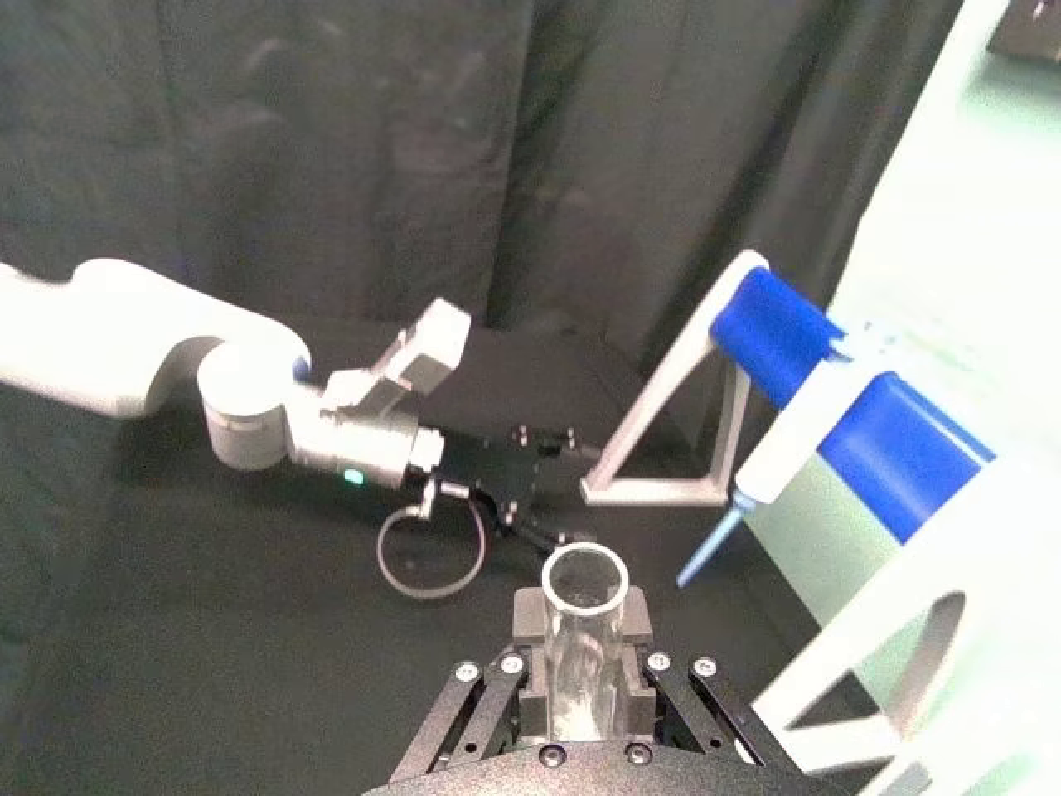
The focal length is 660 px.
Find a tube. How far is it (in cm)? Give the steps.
Pixel: (584, 576)
Edge pixels: (546, 641), (622, 641)
Span in the image = 622 − 546 = 76 px
Physical span ≈ 1.9 cm
Depth = focal length × physical span / span in the image = 660 × 1.9 / 76 = 16.5 cm
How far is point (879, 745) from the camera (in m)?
0.49
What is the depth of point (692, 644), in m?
0.55
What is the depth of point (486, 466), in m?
0.49
